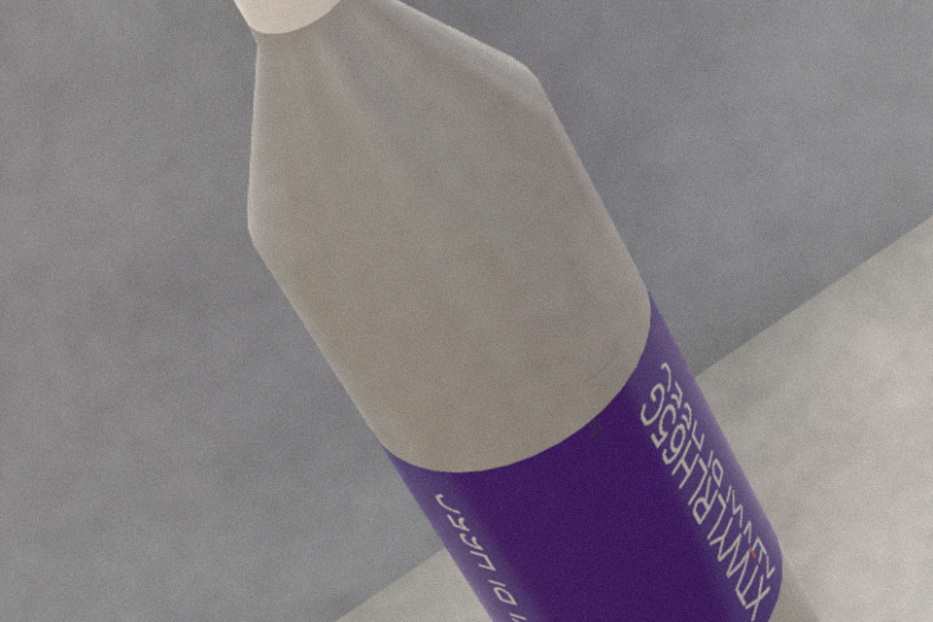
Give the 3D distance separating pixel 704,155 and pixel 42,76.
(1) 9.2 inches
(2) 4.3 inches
1
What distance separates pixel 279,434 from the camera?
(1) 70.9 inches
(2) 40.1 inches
2
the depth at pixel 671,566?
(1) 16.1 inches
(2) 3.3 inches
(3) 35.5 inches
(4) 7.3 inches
3
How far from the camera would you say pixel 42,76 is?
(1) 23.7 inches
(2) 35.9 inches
2
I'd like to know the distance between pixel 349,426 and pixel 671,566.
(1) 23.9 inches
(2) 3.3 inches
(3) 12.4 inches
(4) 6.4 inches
4
